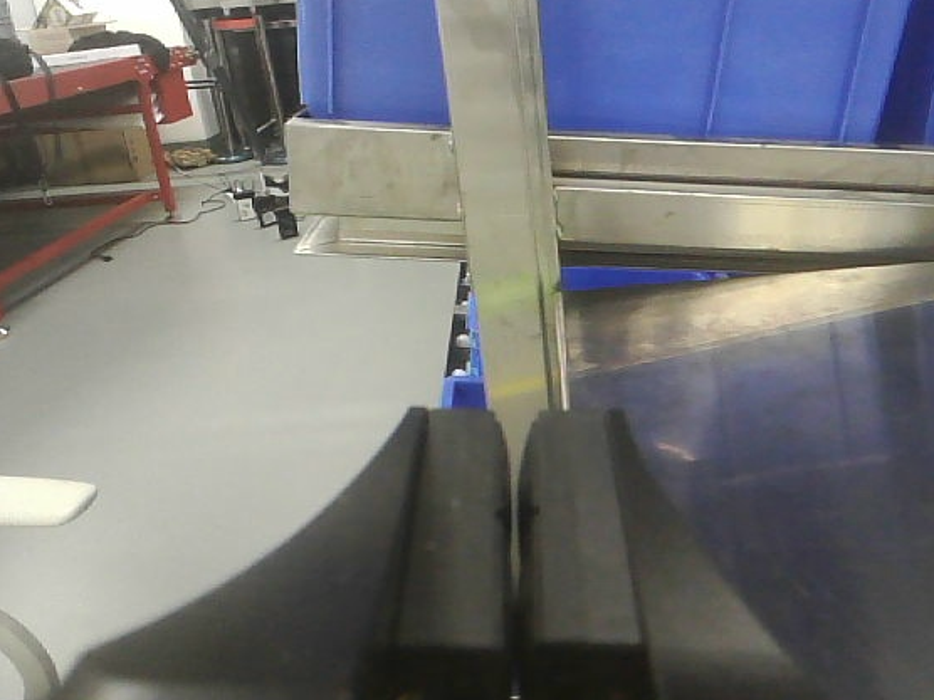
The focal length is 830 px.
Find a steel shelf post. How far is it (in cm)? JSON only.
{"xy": [494, 160], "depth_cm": 55.4}
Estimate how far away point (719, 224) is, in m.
0.58
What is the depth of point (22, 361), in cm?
262.8
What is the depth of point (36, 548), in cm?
166.3
